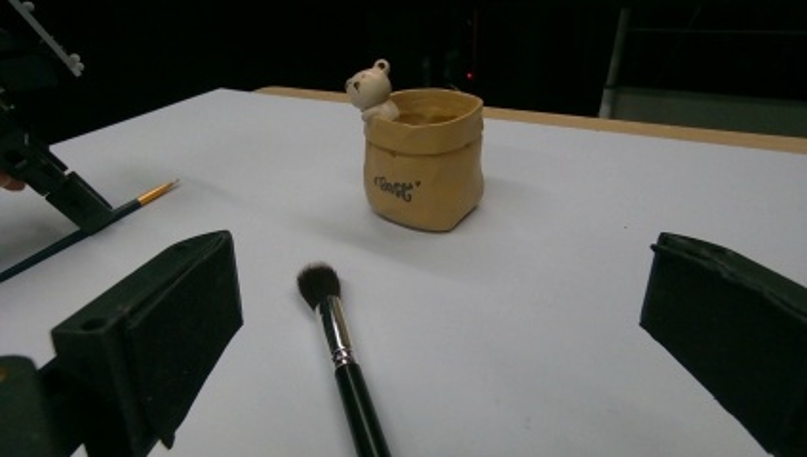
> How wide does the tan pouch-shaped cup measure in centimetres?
7.4cm
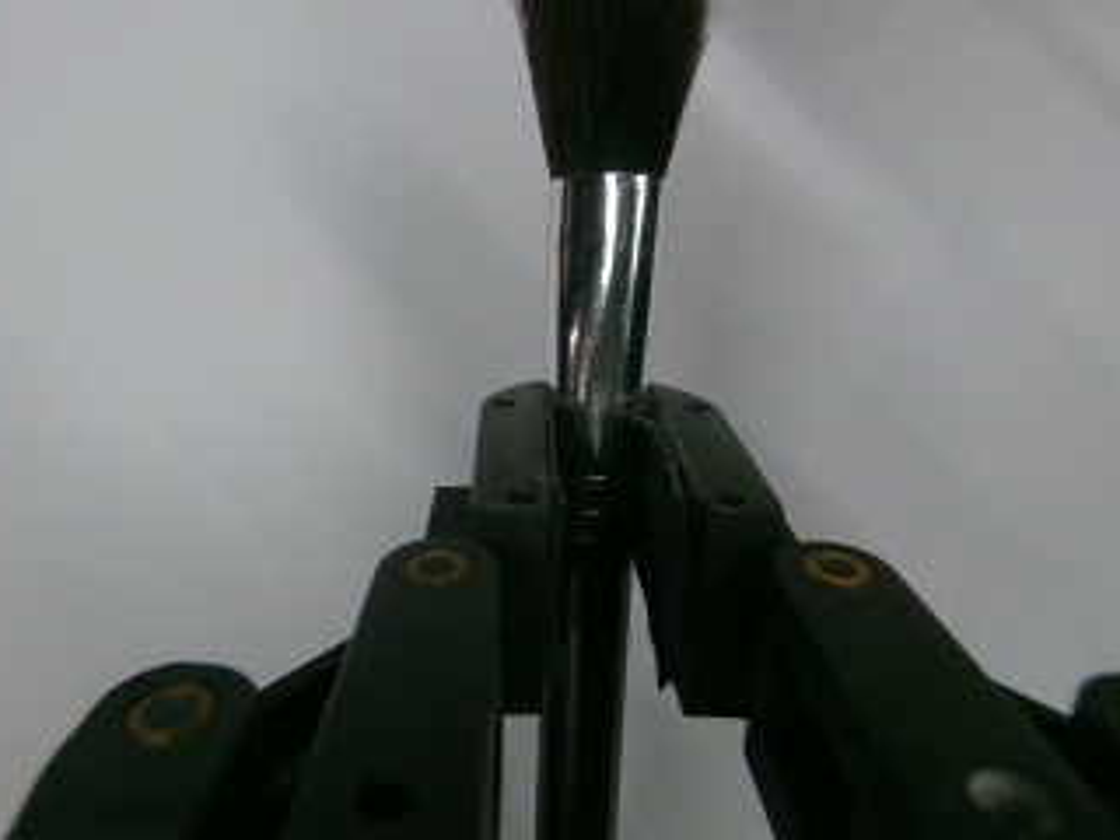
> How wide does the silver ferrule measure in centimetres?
1.0cm
